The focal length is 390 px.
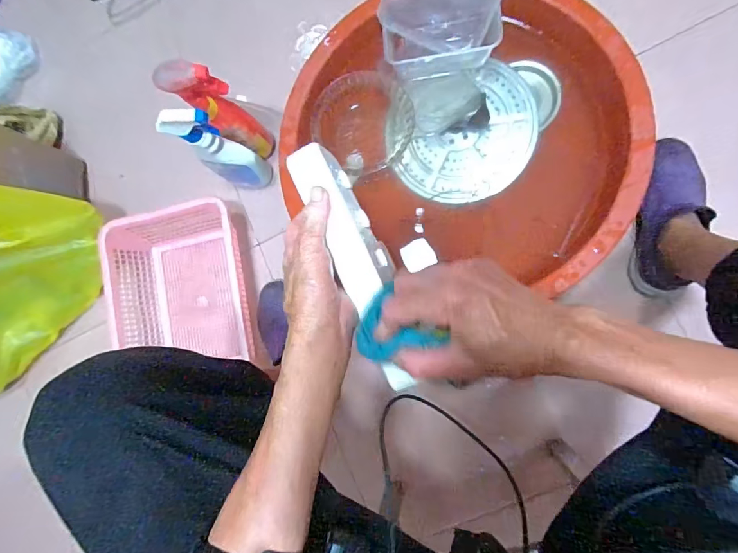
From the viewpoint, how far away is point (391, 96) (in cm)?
67.5

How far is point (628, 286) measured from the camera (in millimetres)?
636

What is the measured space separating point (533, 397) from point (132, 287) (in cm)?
75.1

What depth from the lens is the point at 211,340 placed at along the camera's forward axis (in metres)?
0.767

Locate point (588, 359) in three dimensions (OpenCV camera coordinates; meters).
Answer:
(0.132, 0.050, 0.238)

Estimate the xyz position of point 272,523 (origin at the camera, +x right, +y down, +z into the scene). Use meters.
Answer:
(-0.062, 0.159, 0.253)

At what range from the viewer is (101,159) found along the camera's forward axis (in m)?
0.913

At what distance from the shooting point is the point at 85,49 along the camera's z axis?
94.6cm

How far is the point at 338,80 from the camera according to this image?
2.095 feet

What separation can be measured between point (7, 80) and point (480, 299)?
3.897ft

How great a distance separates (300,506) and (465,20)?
26.22 inches

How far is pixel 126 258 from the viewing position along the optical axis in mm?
757

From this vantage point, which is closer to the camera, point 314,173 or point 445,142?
point 314,173

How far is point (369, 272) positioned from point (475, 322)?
0.359 feet

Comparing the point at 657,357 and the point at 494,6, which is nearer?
the point at 657,357

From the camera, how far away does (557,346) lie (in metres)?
0.244

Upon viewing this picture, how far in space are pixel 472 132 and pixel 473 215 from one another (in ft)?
0.459

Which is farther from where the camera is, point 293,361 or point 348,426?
point 348,426

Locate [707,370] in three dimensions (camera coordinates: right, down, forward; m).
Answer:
(0.186, 0.052, 0.217)

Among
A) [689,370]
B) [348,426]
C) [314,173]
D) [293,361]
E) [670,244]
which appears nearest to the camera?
[689,370]

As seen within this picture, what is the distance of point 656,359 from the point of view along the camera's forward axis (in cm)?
22.7

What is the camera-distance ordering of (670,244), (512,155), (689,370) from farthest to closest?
(512,155) > (670,244) > (689,370)
